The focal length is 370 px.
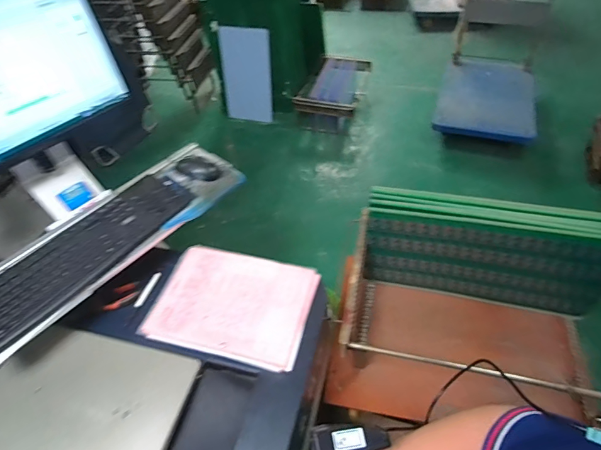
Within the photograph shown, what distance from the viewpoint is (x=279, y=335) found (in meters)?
0.719

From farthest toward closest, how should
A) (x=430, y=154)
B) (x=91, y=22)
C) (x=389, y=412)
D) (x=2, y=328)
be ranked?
1. (x=430, y=154)
2. (x=389, y=412)
3. (x=91, y=22)
4. (x=2, y=328)

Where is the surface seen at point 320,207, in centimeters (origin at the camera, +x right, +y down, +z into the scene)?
(11.8, -10.3, 213.3)

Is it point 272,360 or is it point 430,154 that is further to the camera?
point 430,154

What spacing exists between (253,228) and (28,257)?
1.394 meters

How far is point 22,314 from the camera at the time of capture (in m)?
0.674

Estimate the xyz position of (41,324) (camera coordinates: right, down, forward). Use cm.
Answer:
(-46.4, 17.9, 68.4)

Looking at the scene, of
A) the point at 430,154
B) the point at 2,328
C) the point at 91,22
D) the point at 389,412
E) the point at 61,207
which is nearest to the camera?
the point at 2,328

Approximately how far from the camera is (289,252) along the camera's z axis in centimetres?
201.4

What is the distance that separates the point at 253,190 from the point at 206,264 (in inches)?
55.93

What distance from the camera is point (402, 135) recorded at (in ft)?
8.029

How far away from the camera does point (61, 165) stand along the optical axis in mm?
830

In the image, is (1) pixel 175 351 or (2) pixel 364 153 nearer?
(1) pixel 175 351

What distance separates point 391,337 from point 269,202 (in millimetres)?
1289

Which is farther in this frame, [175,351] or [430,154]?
[430,154]

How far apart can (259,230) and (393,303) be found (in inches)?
44.58

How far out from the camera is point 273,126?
8.946ft

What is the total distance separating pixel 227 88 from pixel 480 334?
2341 mm

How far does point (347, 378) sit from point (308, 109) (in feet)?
6.446

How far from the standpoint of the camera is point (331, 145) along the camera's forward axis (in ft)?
8.425

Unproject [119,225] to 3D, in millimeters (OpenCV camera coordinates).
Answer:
(-376, 2, 791)

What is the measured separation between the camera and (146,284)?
834 mm

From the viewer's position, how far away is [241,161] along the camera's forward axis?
7.575 ft
